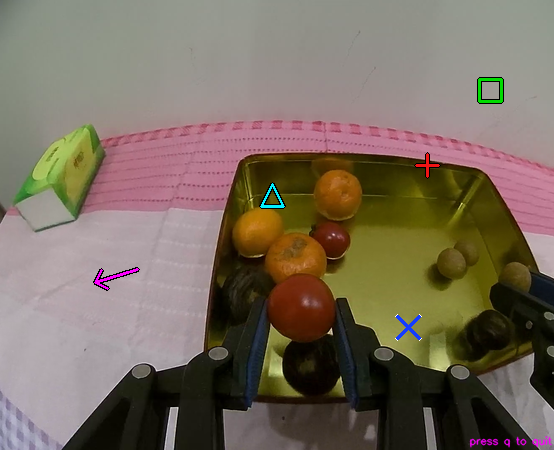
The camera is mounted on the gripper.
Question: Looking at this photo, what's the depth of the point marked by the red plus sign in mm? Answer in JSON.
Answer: {"estimate_mm": 201}

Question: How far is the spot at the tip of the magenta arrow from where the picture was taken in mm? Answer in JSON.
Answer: {"estimate_mm": 193}

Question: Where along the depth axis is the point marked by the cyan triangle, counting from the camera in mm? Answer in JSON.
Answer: {"estimate_mm": 239}

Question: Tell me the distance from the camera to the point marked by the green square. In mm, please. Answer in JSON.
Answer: {"estimate_mm": 229}

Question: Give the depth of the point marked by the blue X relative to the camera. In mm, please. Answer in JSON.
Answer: {"estimate_mm": 158}

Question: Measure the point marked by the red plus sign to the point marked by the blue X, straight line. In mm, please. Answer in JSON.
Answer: {"estimate_mm": 142}

